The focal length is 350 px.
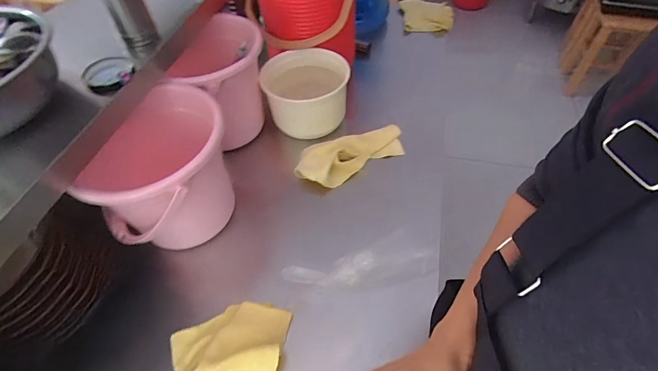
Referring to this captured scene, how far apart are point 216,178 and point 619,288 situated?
22.55 inches

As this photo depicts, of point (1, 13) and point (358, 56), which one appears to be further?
point (358, 56)

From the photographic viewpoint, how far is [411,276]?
2.051 ft

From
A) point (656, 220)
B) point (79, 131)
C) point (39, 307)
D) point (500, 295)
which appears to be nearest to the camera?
point (656, 220)

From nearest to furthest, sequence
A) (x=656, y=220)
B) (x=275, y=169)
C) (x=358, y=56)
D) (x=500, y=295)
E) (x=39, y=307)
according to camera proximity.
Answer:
(x=656, y=220) < (x=500, y=295) < (x=39, y=307) < (x=275, y=169) < (x=358, y=56)

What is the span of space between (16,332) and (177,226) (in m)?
0.239

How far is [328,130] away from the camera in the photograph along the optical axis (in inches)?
34.08

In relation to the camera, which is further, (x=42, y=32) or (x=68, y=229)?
(x=68, y=229)

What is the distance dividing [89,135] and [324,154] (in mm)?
432

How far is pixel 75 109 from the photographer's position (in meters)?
0.522

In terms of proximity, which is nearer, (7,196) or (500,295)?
(500,295)

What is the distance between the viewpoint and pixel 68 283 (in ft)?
1.622

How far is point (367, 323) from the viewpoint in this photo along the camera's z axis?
578 millimetres

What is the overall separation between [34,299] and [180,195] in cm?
23.2

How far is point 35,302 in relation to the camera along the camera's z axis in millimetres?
470

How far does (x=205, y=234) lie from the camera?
682 millimetres

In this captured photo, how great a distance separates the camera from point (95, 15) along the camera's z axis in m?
0.535

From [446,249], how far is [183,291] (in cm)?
121.5

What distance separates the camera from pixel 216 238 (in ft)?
2.358

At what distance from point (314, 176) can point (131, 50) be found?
1.301ft

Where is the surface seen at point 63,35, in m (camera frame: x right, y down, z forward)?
(-0.425, -0.240, 0.559)

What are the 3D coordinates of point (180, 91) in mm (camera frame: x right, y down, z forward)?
(-263, -165, 618)

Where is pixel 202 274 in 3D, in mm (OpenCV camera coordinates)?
(-252, 177, 698)
